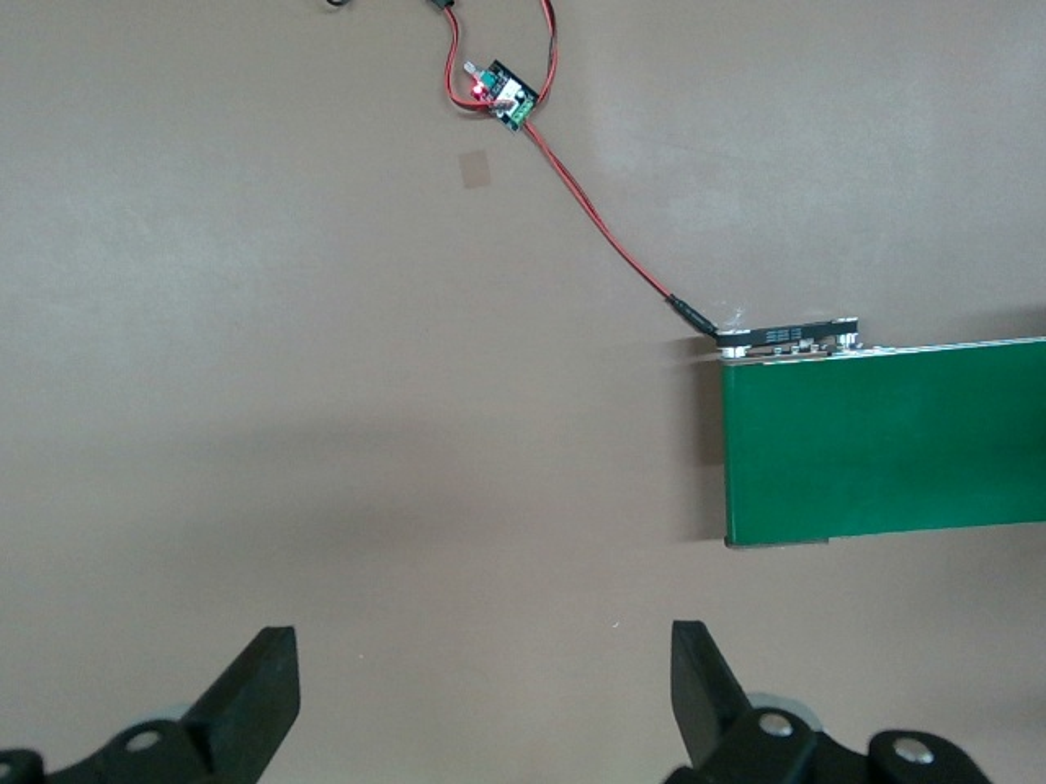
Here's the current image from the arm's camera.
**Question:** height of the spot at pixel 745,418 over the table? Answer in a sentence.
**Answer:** It's 3 in up.

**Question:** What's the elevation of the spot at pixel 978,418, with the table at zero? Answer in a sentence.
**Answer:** Its height is 3 in.

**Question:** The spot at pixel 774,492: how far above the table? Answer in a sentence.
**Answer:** It's 3 in up.

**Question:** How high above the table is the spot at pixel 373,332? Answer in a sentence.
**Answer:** It's 0 in up.

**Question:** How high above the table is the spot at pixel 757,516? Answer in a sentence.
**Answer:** It's 3 in up.

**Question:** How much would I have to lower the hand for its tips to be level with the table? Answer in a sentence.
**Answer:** The drop is 16 in.

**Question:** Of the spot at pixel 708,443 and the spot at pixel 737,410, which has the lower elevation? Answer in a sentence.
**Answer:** The spot at pixel 708,443 is lower.

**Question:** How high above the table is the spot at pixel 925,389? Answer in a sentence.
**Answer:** It's 3 in up.

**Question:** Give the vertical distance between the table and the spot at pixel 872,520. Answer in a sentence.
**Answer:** Its height is 3 in.

